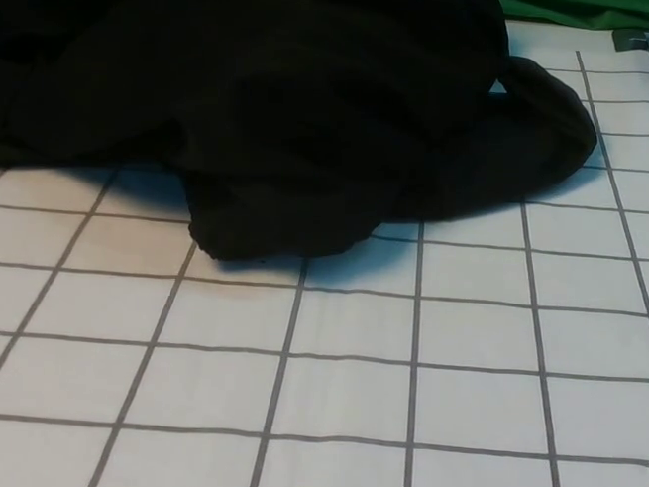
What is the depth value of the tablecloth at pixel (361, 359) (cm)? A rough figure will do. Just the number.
34
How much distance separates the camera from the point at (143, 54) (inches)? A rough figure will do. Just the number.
16
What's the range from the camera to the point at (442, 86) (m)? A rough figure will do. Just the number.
0.41
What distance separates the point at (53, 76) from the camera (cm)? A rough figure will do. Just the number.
44
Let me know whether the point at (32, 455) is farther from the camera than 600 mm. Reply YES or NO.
NO
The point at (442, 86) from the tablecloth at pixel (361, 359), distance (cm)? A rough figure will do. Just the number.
14
